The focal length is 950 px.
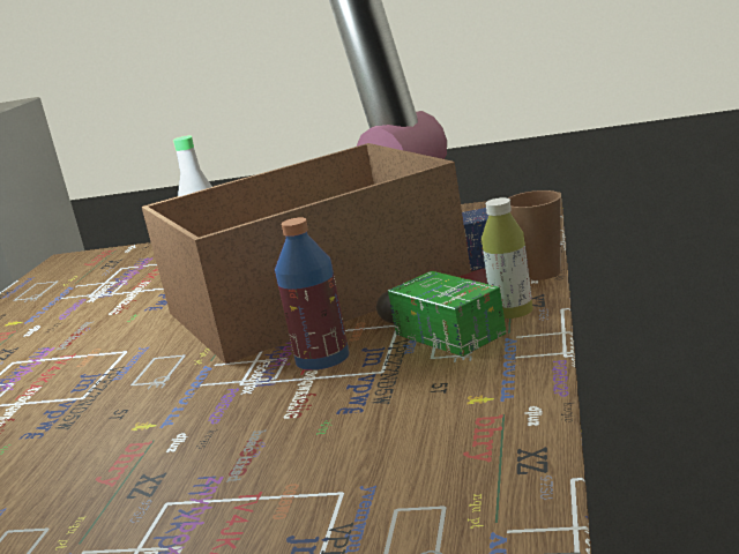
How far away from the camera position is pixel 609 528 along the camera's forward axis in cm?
210.7

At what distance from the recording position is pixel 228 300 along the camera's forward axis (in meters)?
1.207

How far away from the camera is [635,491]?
2219mm

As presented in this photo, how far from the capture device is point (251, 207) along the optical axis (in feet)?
4.803

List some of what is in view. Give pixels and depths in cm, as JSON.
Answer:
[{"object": "bottle", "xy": [507, 259], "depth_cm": 117.5}, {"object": "cup", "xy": [539, 231], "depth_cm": 127.7}, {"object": "box", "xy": [448, 312], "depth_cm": 111.2}]

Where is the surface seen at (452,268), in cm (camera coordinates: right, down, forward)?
(11.7, -1.2, 135.3)

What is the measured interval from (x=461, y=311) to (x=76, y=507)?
1.538ft

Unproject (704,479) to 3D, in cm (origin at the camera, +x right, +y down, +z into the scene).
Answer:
(77.9, 47.1, 221.4)

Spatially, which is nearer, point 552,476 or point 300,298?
point 552,476

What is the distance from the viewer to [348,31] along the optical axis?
1.550 meters

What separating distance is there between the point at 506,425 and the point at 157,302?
73.3 centimetres

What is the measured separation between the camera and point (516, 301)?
47.03 inches

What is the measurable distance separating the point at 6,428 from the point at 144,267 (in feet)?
1.921

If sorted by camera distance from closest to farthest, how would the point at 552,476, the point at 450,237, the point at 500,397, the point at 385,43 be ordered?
the point at 552,476 → the point at 500,397 → the point at 450,237 → the point at 385,43

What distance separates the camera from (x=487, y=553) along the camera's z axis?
0.767 m

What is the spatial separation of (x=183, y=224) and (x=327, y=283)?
37.4 cm

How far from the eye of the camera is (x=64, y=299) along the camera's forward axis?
1.609 m

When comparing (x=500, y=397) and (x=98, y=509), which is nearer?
(x=98, y=509)
